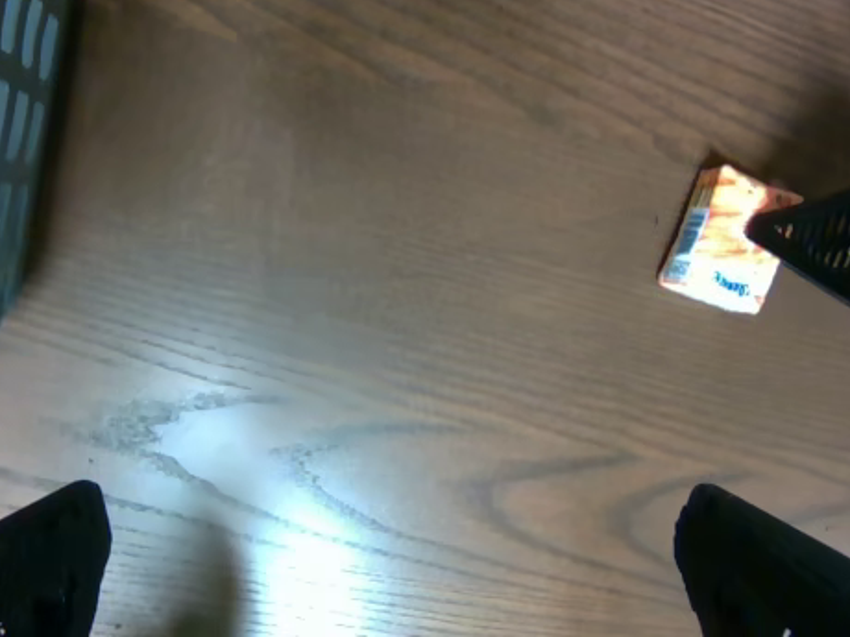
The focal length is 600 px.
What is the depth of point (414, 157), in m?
0.329
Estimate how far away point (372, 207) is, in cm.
32.9
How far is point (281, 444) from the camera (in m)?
0.336
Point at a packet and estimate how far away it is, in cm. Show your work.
Position in the image: (717, 250)
Opposite edges: (705, 302), (753, 178)
Apparent size = √((753 - 705)² + (302 - 178)²) = 133 px
True size ≈ 7.4 cm
Distance from the camera = focal length × true size / apparent size = 600 × 7.4 / 133 = 33.4 cm
